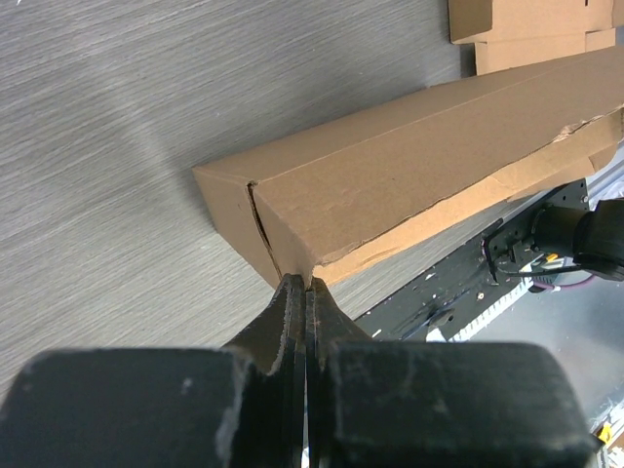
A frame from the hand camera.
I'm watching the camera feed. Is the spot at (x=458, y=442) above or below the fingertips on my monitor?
The spot at (x=458, y=442) appears below the fingertips in the photo.
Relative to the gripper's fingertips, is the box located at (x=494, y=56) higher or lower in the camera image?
The box located at (x=494, y=56) is higher in the camera image.
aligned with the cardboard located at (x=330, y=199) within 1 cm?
Nope.
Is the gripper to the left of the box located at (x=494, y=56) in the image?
Yep.
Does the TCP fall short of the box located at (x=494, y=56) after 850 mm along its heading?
Nope.
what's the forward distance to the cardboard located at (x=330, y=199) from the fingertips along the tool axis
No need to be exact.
Looks like 1 in.
